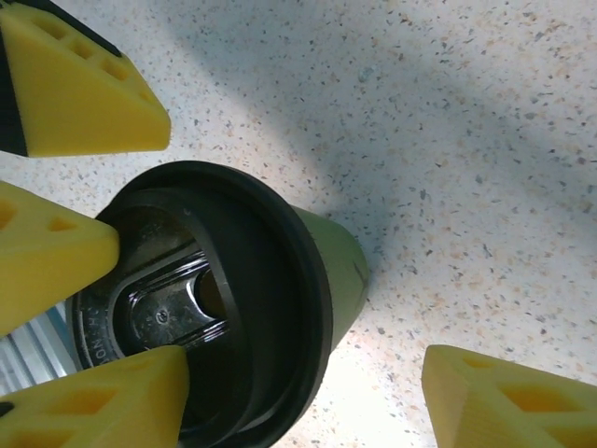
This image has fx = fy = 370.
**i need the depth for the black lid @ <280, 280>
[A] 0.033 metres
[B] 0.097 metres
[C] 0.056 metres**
[B]

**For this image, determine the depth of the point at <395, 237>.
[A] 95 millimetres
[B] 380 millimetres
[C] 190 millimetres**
[C]

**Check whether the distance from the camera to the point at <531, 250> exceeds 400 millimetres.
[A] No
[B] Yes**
[A]

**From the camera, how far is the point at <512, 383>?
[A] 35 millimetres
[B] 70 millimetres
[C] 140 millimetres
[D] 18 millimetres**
[B]

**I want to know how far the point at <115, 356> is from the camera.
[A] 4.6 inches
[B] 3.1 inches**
[A]

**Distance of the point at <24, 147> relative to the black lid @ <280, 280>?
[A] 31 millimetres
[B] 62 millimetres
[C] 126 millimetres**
[C]

